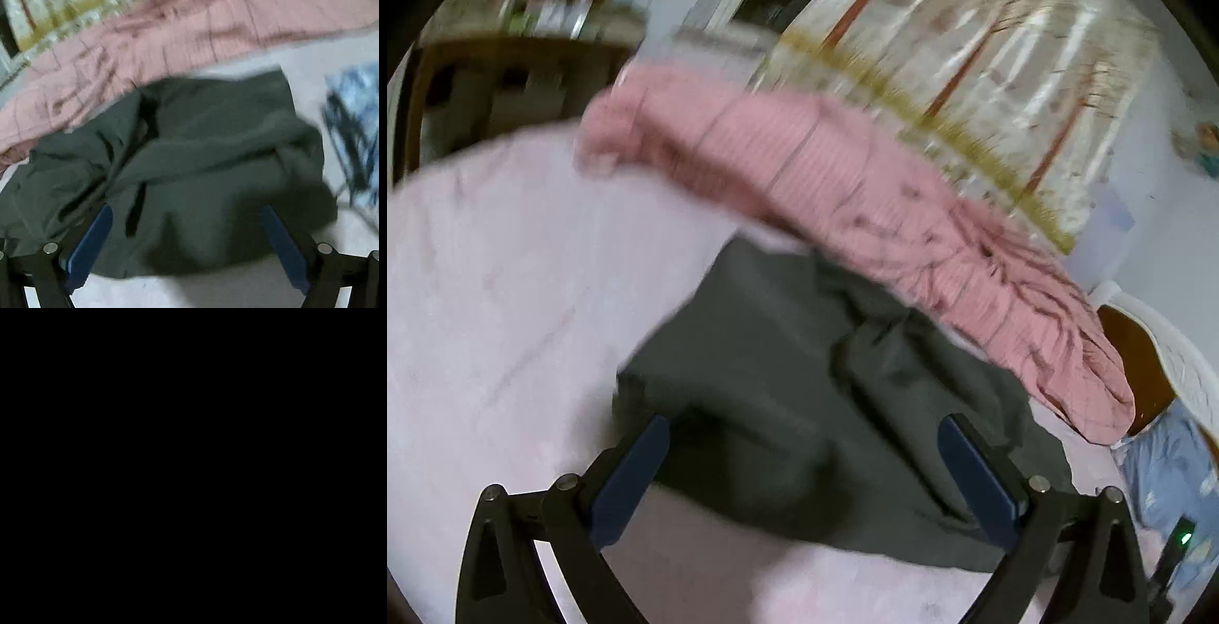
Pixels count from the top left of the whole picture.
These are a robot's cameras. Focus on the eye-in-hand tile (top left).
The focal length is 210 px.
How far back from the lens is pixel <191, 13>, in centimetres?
43.9 centimetres or so.

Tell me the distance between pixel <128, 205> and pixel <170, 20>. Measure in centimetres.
roughly 57.5 centimetres

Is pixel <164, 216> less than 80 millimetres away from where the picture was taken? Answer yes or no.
No

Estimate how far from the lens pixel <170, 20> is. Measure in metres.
Somewhere near 0.557 metres.

